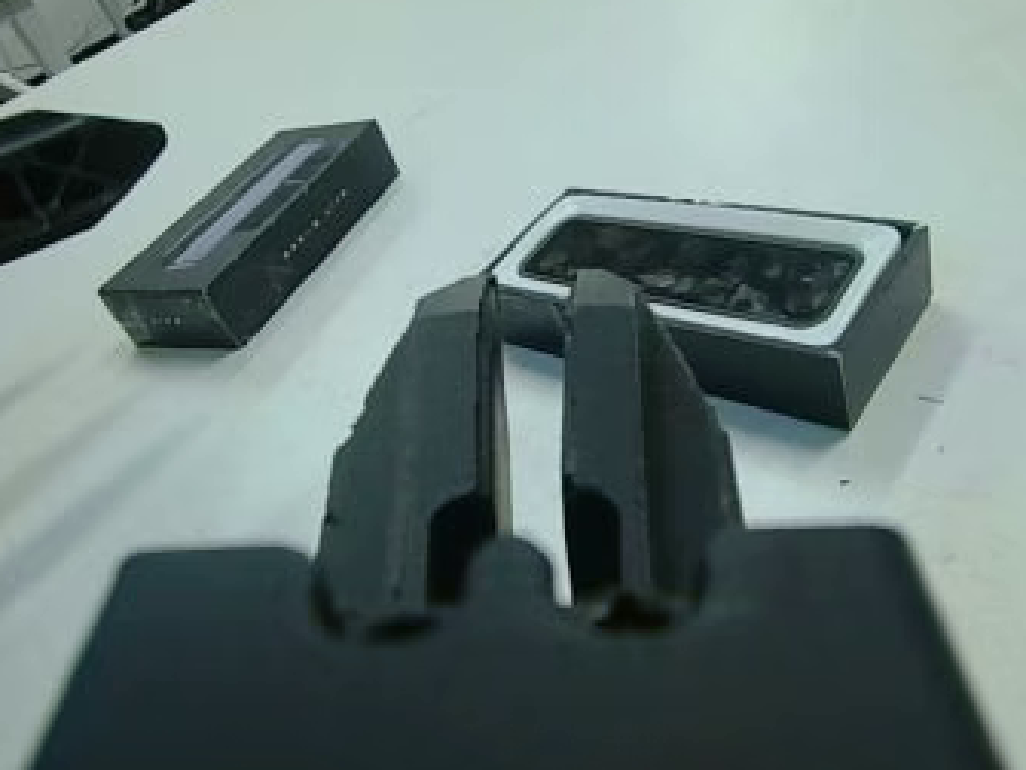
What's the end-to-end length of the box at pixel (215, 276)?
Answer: It's 11.9cm long.
